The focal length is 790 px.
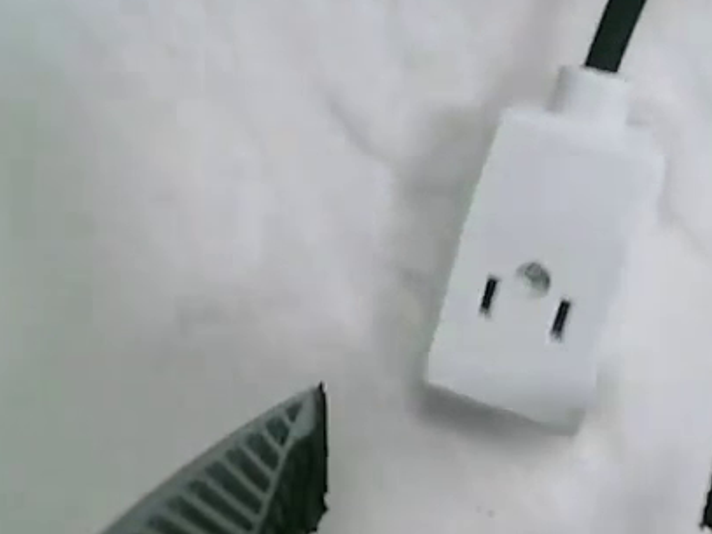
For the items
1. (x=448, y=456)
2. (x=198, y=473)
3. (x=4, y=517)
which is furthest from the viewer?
(x=4, y=517)

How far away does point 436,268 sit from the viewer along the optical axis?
135 millimetres

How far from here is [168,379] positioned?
0.154 meters

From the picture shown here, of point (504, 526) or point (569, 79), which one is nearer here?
point (569, 79)

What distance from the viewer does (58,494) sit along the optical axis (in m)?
0.169

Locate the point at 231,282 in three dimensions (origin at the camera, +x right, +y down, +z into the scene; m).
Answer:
(-0.023, 0.003, 0.145)

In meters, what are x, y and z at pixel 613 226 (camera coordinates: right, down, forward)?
(0.039, -0.006, 0.122)

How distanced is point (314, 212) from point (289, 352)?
27 mm

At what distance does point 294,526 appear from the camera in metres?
0.106

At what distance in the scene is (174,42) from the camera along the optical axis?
136 millimetres

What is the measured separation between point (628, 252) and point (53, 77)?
0.104 m

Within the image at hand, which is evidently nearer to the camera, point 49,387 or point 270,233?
point 270,233

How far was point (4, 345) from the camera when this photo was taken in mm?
162

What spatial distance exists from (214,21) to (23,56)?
0.124 ft

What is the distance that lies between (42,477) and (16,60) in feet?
0.279

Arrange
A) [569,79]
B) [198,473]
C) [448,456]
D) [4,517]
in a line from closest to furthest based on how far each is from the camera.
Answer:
1. [198,473]
2. [569,79]
3. [448,456]
4. [4,517]

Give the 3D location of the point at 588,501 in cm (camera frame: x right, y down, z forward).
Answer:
(4.0, 4.1, 13.9)

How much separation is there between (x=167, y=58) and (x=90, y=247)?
39mm

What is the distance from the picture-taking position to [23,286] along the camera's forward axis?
157mm

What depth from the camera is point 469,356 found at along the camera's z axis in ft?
0.432

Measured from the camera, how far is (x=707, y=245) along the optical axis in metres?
0.123

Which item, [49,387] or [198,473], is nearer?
[198,473]

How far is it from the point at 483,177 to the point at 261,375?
56mm
